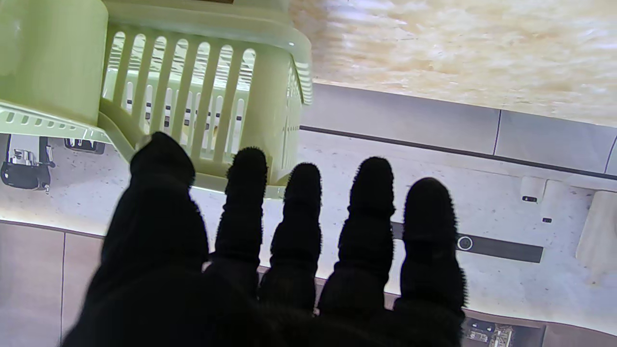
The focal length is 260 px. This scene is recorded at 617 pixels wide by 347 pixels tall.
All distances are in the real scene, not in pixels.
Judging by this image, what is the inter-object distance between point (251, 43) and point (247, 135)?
3.08 inches

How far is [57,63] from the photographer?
183 millimetres

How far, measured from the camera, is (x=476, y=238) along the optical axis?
0.553 metres

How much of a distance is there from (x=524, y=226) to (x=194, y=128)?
66.7 centimetres

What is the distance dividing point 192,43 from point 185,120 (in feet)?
0.224

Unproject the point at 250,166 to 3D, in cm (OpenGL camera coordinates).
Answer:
(-1.9, 0.6, -11.3)

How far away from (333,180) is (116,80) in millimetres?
426

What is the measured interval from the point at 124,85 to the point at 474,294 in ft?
2.337

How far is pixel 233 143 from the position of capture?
225 millimetres

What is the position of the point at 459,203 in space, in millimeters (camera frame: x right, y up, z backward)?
(349, -51, -551)

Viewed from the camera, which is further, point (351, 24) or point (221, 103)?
point (351, 24)

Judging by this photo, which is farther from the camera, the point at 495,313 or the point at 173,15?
the point at 495,313

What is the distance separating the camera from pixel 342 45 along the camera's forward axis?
13.63 inches

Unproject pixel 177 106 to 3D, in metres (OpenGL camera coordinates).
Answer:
(-0.101, 0.063, -0.228)

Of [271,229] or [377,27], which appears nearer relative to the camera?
[377,27]

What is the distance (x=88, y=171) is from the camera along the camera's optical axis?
620 mm

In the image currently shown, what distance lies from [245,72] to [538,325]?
2.546 feet

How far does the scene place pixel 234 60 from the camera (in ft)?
0.740

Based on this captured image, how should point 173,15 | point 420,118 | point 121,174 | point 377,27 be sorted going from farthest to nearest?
point 121,174 > point 420,118 > point 377,27 > point 173,15

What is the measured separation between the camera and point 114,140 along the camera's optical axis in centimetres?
22.9

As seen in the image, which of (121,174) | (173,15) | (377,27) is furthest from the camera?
(121,174)

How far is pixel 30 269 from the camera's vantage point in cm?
65.9

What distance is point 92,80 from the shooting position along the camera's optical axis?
0.674 feet
